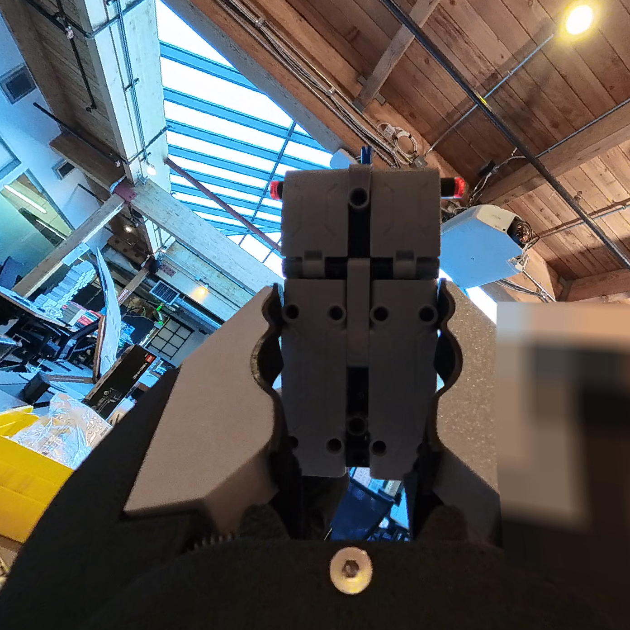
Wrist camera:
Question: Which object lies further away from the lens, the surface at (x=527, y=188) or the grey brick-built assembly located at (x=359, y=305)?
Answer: the surface at (x=527, y=188)

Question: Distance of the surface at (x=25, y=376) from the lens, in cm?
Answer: roughly 132.3 cm

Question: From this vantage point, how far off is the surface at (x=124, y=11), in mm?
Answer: roughly 3958 mm

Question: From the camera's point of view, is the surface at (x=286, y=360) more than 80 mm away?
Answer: yes

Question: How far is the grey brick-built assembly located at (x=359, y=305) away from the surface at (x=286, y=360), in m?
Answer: roughly 0.033 m

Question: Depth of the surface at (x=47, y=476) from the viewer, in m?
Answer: roughly 0.545 m

